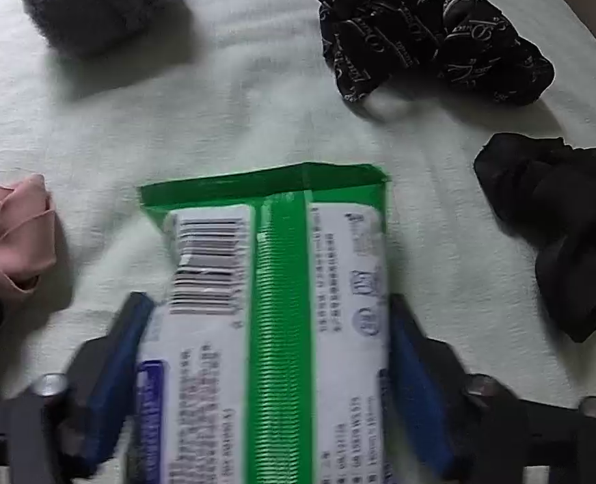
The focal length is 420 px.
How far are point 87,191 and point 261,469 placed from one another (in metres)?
0.117

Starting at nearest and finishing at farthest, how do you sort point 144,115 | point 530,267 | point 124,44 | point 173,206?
1. point 173,206
2. point 530,267
3. point 144,115
4. point 124,44

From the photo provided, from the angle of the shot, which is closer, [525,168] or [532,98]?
[525,168]

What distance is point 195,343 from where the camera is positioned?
0.291ft

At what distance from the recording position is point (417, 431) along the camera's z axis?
0.273 ft

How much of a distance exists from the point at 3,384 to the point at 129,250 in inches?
2.52

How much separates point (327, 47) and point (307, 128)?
47 mm

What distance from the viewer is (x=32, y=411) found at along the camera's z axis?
0.213 ft

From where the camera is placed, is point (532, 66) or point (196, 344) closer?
point (196, 344)

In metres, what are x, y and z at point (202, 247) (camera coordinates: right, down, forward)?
(-0.023, 0.002, 0.100)

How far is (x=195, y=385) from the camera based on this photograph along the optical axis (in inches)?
3.32

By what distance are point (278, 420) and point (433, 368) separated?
3.5 cm

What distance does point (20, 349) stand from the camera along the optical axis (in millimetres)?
112

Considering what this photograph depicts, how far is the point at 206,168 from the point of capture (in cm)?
14.8

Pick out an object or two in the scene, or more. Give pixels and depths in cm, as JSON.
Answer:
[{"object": "black patterned cloth", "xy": [419, 30], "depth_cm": 14.7}, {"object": "plain black cloth", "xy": [569, 221], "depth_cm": 11.0}]

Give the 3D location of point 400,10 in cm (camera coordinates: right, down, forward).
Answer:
(4.2, -8.9, 14.5)

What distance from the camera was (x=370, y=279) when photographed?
0.324 ft

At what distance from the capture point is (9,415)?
0.066 meters
